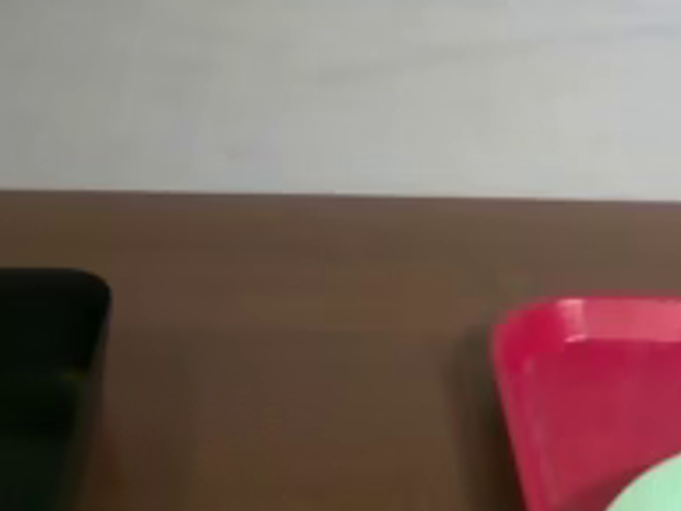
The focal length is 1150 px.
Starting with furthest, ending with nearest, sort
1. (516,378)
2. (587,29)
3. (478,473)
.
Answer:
(587,29), (516,378), (478,473)

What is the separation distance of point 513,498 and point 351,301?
0.15 m

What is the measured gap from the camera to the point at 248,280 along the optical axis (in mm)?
541

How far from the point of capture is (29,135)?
2.067 feet

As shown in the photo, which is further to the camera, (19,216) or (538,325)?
(19,216)

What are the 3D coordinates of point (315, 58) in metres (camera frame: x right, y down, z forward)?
(-0.014, -0.102, 0.609)

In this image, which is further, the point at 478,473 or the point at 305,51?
the point at 305,51

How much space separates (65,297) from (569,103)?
30.1cm

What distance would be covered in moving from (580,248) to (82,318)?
261 millimetres

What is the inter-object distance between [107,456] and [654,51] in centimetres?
36.2

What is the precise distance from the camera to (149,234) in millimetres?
586

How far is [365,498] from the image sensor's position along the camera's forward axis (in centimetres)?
39.0

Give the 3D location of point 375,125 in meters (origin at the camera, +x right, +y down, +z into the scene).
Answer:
(0.018, -0.069, 0.626)

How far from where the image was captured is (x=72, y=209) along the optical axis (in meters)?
0.61

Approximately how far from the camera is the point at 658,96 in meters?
0.62

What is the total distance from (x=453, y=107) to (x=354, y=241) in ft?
0.31

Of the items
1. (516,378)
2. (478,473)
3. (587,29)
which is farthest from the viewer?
(587,29)

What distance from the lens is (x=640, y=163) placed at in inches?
24.88

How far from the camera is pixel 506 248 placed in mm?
582

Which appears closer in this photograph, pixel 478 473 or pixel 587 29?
pixel 478 473

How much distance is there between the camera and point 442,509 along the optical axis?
0.39 metres

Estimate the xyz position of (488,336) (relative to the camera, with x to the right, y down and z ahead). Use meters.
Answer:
(0.063, 0.036, 0.496)

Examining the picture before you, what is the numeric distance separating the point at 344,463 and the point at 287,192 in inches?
10.39
